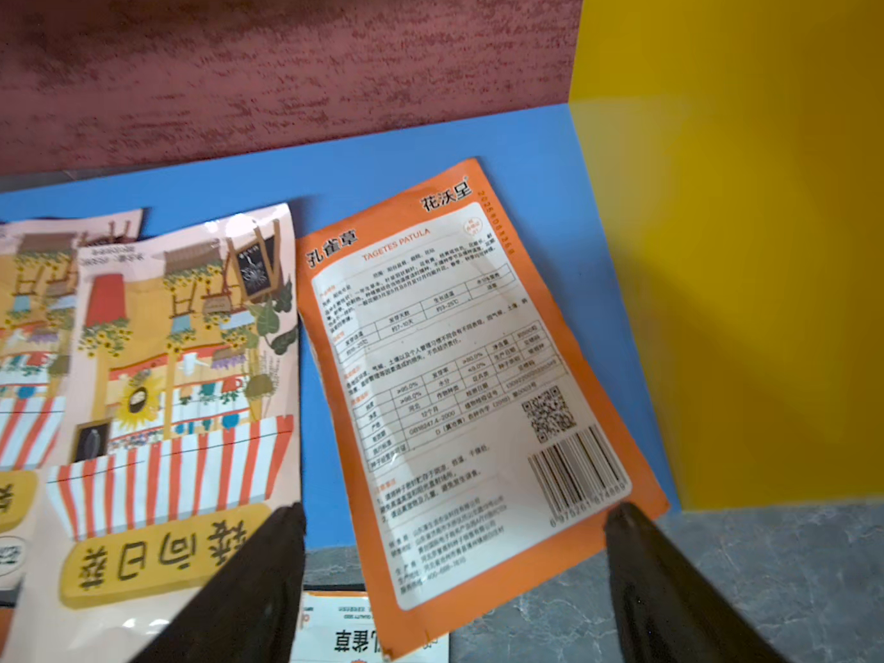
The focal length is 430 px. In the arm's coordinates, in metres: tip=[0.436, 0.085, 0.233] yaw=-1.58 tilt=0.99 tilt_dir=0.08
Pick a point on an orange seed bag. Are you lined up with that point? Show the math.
Orange seed bag: pixel (460, 361)
Spot straight below the gripper: (477, 540)
Offset right in the picture ≈ -0.006 m
Offset up in the picture ≈ 0.063 m
Picture right, in the arm's axes = (cos(yaw), sin(yaw)) = (cos(-1.58), sin(-1.58)) = (-0.009, -1.000)
Picture up, in the arm's axes = (-sin(yaw), cos(yaw)) = (1.000, -0.009)
Move = offset right × picture right + offset up × picture up = -0.006 × (-0.009, -1.000) + 0.063 × (1.000, -0.009) = (0.063, 0.005) m
New position = tip + move = (0.436, 0.085) + (0.063, 0.005) = (0.499, 0.090) m
Distance to move = √(0.063² + 0.005²) = 0.063 m
Lined up (within 0.02 m)? 0.063 ≥ 0.02, so no
